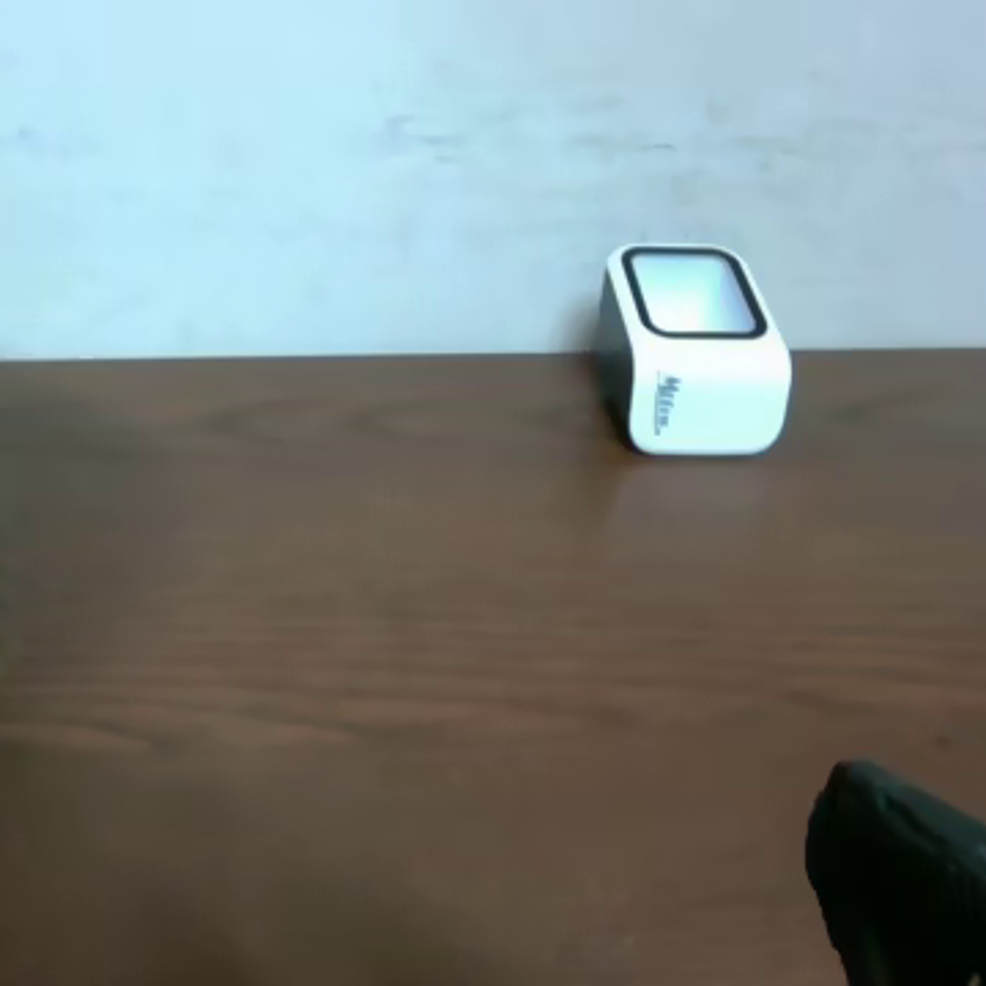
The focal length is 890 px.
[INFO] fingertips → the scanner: 0.441 m
